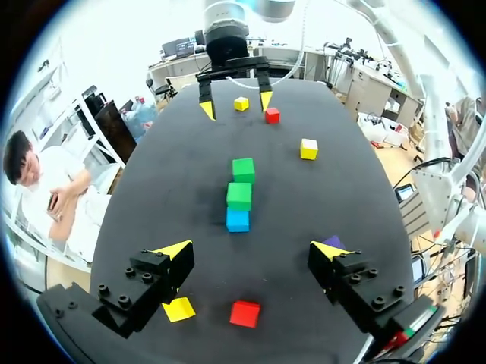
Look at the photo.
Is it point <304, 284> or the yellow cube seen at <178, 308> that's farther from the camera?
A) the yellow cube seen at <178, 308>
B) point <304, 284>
B) point <304, 284>
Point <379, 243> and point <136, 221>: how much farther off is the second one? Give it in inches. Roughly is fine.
2 inches
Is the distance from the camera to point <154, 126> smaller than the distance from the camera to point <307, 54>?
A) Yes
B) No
A) Yes
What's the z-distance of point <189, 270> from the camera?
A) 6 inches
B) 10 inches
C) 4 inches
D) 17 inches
C) 4 inches
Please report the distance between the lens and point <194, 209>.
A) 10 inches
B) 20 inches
A) 10 inches
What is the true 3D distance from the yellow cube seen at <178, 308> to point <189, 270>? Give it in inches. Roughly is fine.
5 inches
